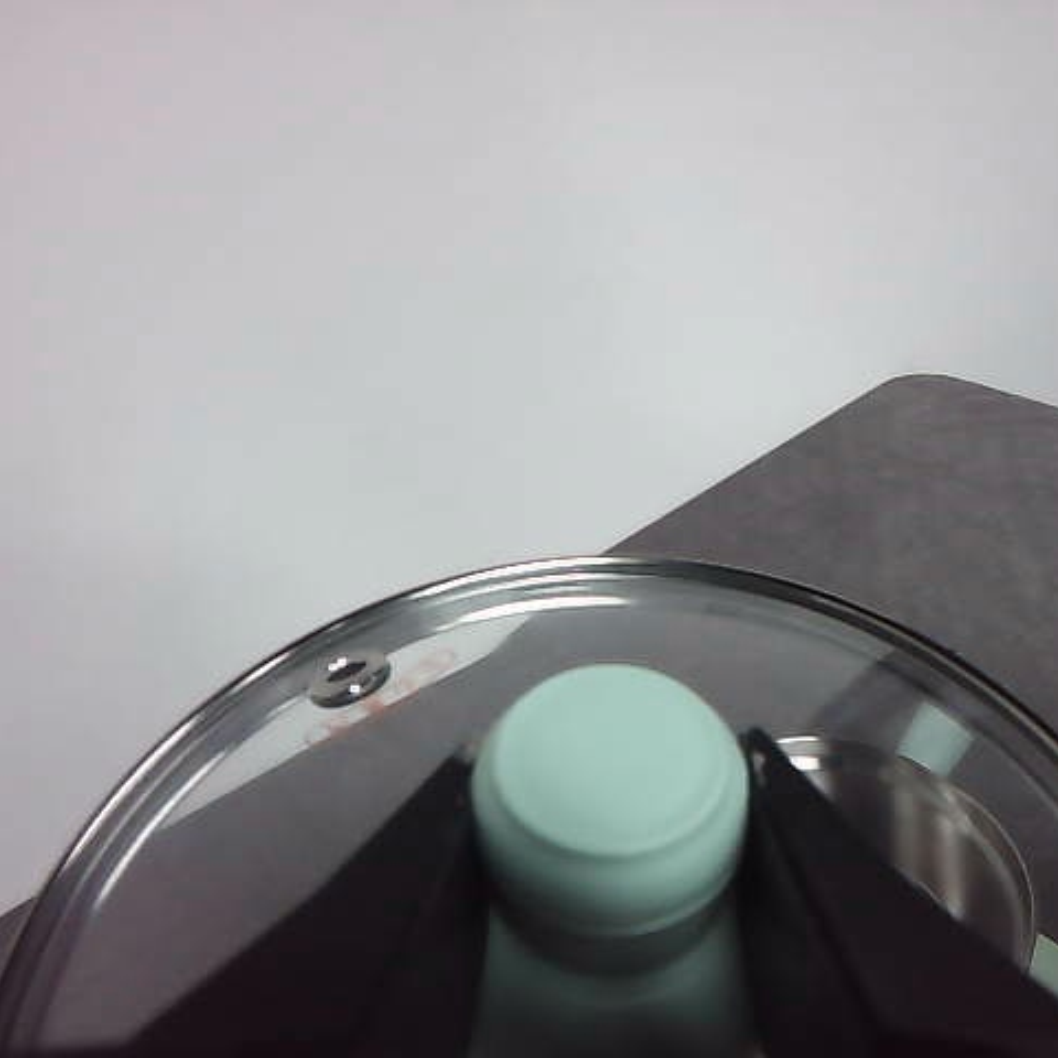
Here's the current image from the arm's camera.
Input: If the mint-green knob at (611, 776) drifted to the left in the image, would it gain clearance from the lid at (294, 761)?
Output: no
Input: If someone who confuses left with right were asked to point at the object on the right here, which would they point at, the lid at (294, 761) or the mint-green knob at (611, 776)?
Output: the lid
